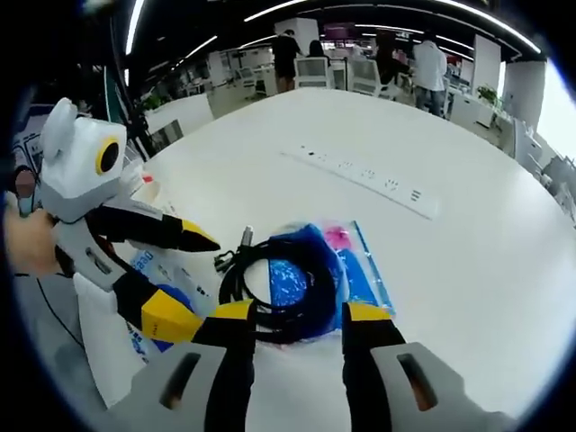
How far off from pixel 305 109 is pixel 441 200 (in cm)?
48.8

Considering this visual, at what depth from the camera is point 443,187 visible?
25.0 centimetres

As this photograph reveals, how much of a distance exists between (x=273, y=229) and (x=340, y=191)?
0.110m

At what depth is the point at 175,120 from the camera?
4.738 feet

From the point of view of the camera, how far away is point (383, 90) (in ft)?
5.733

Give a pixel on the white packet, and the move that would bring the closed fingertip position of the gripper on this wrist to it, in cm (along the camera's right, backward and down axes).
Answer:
[148,266], offset (-21.3, -6.9, 0.9)

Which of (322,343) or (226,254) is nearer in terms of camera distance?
(322,343)

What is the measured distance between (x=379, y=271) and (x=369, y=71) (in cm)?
242.1

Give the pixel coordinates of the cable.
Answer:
(281,290)

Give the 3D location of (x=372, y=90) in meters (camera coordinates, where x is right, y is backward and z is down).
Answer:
(0.906, -1.767, -1.549)

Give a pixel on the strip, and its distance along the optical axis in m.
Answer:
(370,175), 0.281 m

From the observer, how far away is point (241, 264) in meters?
0.193

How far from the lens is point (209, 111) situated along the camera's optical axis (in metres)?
1.645

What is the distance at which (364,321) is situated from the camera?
0.258 ft

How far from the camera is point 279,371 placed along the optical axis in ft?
0.417

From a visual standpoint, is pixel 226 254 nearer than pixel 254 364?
No

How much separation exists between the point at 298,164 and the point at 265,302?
235mm

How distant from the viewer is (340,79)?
248.1 cm

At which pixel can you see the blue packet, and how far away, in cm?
(364,269), 18.3 cm

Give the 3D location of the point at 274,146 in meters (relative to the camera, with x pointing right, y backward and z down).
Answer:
(-0.047, -0.378, -0.154)

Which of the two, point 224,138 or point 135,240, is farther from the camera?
point 224,138
